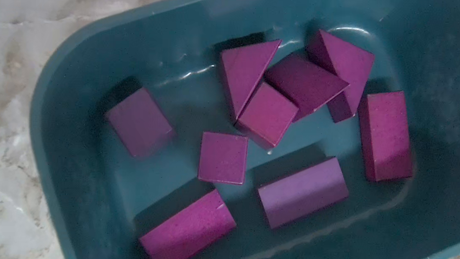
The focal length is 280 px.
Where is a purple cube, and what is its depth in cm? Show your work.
Position in the image: (224, 148)
Endpoints: (200, 155), (246, 161)
Span in the image = √((246 - 200)² + (161 - 155)²) = 46 px
Real span ≈ 2.8 cm
Distance = focal length · real span / span in the image = 280 · 2.8 / 46 = 17.0 cm
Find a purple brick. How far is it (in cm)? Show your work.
Position in the image: (308, 190)
Endpoints: (264, 209), (343, 176)
Span in the image = √((343 - 264)² + (209 - 176)²) = 86 px
Real span ≈ 5.8 cm
Distance = focal length · real span / span in the image = 280 · 5.8 / 86 = 18.9 cm
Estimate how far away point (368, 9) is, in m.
0.192
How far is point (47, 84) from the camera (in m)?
0.133
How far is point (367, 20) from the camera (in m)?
0.202
